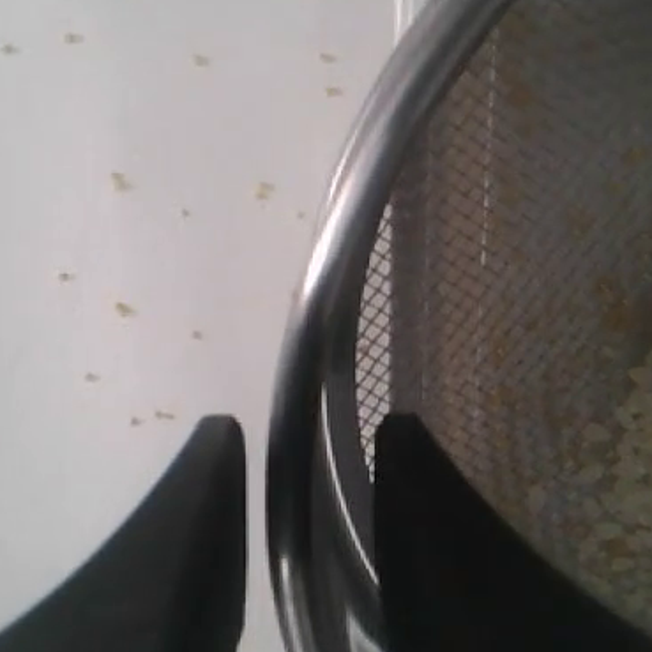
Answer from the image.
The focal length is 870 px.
**How far does the sieve sit from the gripper fingertips?**
8.3 centimetres.

